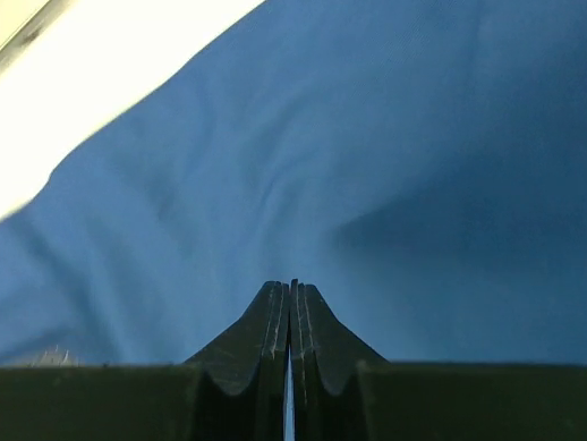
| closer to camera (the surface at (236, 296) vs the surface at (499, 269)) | The surface at (499, 269) |
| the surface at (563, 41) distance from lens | 12.0cm |
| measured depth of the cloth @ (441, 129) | 13.9cm |
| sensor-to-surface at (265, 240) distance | 17.8cm |
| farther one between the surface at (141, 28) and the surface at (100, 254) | The surface at (100, 254) |
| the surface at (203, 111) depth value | 16.9cm |
